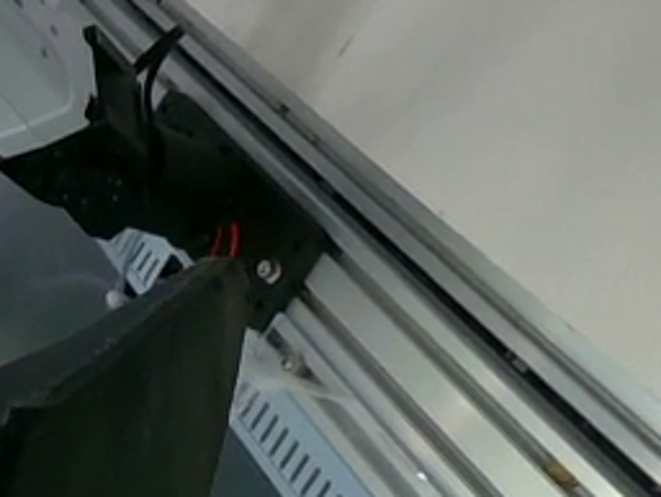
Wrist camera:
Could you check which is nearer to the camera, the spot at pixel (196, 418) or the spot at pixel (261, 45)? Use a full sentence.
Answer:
When the spot at pixel (196, 418) and the spot at pixel (261, 45) are compared by distance to the camera, the closer is the spot at pixel (196, 418).
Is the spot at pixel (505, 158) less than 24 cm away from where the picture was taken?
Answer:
no
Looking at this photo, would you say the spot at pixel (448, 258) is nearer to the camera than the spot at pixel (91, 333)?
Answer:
no
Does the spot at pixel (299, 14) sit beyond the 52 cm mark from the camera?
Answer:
yes
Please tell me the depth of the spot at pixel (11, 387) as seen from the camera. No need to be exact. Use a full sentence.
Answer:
From the viewpoint of this photo, the spot at pixel (11, 387) is 10 cm away.
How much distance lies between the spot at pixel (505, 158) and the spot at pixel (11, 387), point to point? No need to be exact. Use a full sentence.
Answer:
The spot at pixel (505, 158) and the spot at pixel (11, 387) are 43 cm apart.
